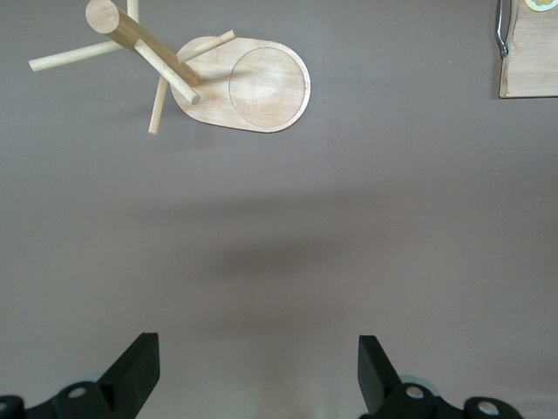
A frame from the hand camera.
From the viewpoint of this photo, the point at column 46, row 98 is 0.52 metres away.
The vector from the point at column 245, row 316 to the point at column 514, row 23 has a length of 0.65 metres.
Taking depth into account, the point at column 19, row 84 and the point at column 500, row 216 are 0.82 metres apart.
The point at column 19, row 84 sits 0.51 metres from the camera.
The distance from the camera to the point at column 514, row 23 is 0.51 metres.
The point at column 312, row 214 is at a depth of 0.58 metres.
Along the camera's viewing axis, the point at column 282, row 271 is 0.60 metres out.
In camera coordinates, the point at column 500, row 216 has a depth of 0.59 metres.
